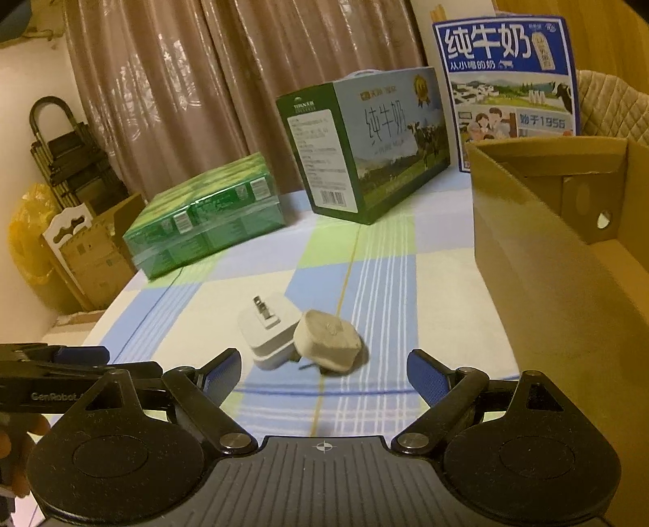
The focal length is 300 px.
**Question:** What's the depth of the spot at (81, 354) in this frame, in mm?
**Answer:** about 190 mm

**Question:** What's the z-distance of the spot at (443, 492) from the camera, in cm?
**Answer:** about 4.1 cm

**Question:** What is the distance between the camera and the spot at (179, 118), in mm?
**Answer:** about 1283 mm

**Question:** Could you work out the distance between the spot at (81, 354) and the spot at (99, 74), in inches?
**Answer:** about 75.7 in

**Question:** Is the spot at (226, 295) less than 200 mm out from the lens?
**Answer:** no

